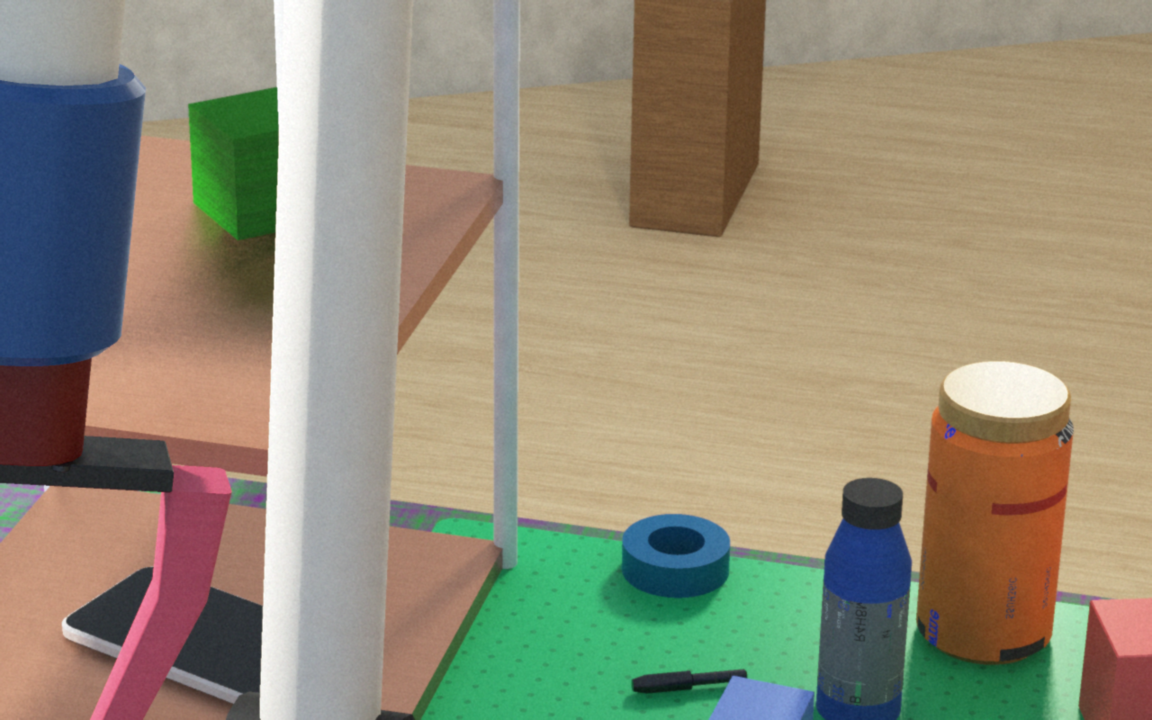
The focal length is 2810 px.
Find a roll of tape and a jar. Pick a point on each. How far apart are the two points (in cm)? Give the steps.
Roll of tape: pixel (676, 555), depth ≈ 155.4 cm
Jar: pixel (994, 512), depth ≈ 144.5 cm
Offset across the image ≈ 16.3 cm
Depth offset = 155.4 − 144.5 = 10.9 cm
Distance = √(offset across the image² + depth offset²) = √(16.3² + 10.9²) = 19.6 cm
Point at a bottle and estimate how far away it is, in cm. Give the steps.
Location: (865, 607)
Edge pixels: (823, 597), (908, 602)
Size in the image = √((908 − 823)² + (602 − 597)²) = 85 px
Actual size ≈ 4.3 cm
Depth = focal length × actual size ÷ size in the image = 2810 × 4.3 ÷ 85 = 142.2 cm
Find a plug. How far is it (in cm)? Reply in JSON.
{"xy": [681, 680], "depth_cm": 146.1}
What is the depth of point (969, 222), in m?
4.328
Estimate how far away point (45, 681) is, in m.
1.443
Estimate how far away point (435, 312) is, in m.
4.017
